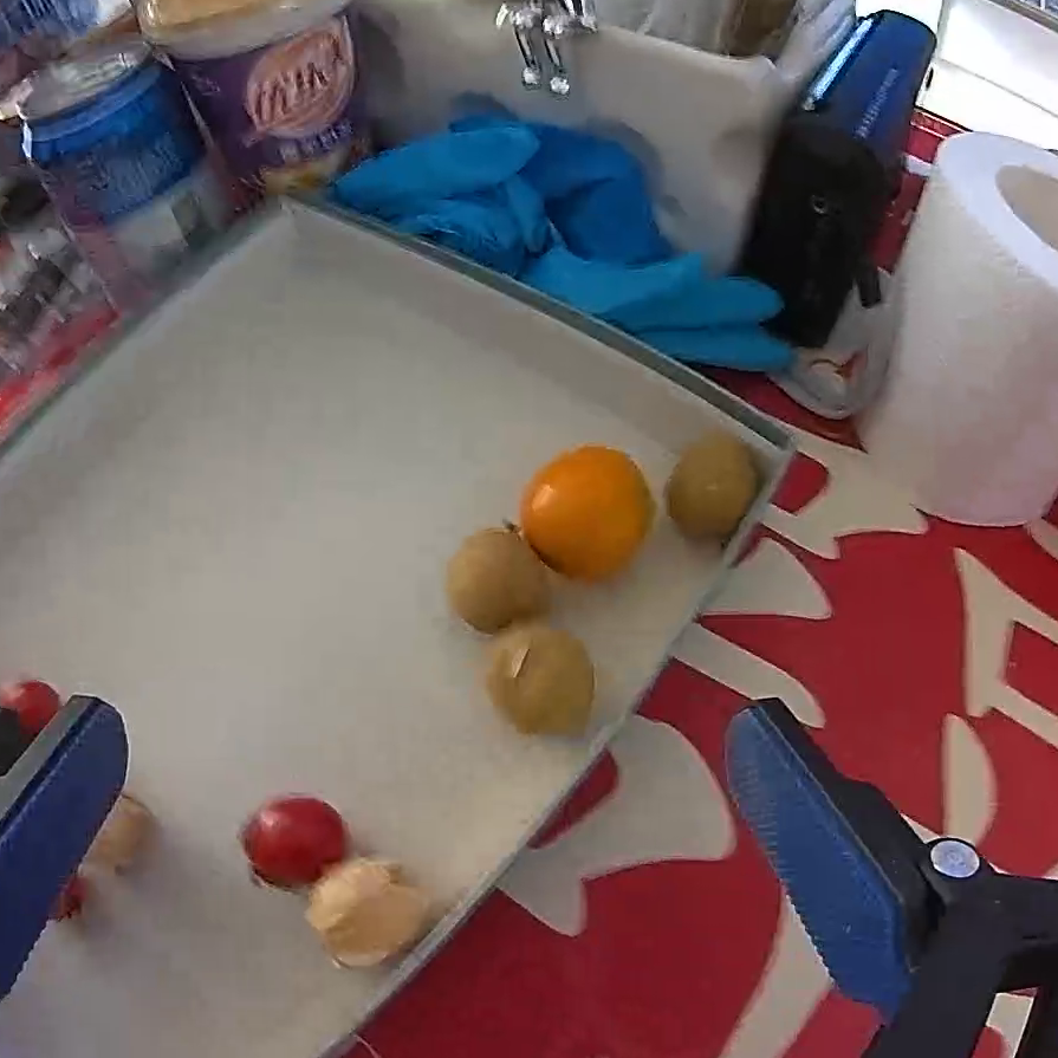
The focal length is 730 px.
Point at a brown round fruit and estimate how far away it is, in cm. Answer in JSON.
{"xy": [538, 679], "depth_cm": 16.8}
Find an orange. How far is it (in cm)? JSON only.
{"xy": [584, 502], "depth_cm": 18.1}
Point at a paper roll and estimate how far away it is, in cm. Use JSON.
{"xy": [1031, 284], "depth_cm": 12.1}
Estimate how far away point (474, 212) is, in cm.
23.4
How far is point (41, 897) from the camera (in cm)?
7.7
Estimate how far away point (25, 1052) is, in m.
0.143
